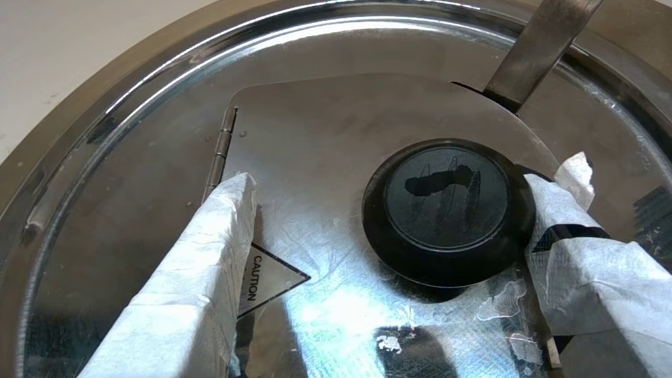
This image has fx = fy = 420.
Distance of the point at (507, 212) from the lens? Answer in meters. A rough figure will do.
0.10 m.

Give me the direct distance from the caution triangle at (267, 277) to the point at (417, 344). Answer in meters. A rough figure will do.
0.04 m.

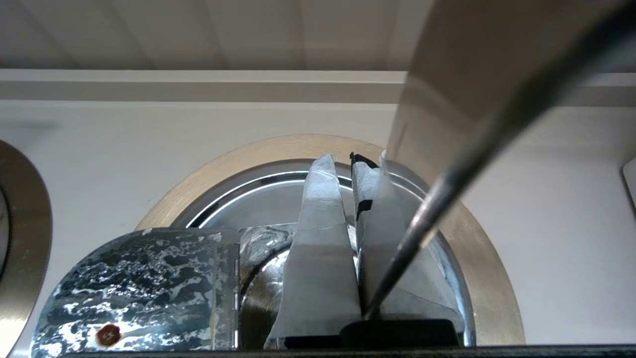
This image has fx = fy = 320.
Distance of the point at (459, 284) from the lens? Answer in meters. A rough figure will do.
0.23 m.

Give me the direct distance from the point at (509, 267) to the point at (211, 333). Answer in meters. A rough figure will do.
0.22 m.

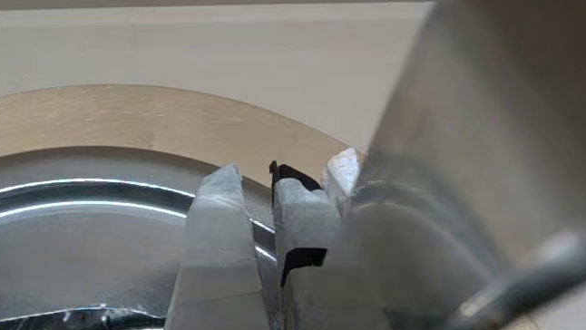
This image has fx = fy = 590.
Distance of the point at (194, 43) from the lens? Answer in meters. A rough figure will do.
0.23 m.

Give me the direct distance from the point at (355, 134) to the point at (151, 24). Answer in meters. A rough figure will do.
0.09 m.

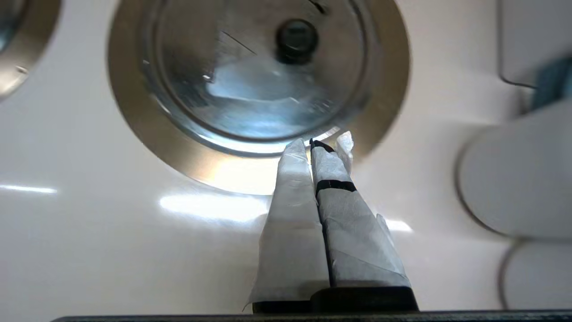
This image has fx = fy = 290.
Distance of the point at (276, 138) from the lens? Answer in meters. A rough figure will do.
0.28 m.

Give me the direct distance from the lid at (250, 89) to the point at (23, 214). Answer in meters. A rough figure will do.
0.23 m.

